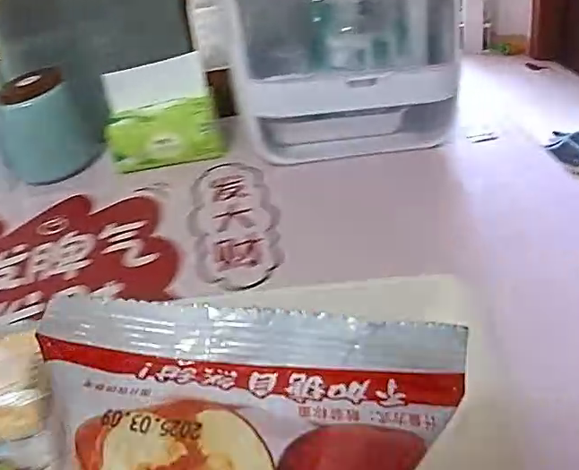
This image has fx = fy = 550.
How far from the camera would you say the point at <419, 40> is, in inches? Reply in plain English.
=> The point at <419, 40> appears at a camera distance of 22.4 inches.
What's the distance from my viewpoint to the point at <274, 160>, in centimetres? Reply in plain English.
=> From the lens, the point at <274, 160> is about 63.2 centimetres away.
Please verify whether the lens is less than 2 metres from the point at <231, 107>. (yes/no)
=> yes
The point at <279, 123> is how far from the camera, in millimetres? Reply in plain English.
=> The range from the camera to the point at <279, 123> is 602 millimetres.
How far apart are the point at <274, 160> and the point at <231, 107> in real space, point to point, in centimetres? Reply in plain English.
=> The point at <231, 107> lies at a distance from the point at <274, 160> of about 15.2 centimetres.
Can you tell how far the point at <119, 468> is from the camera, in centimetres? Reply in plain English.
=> From the lens, the point at <119, 468> is about 8.4 centimetres away.
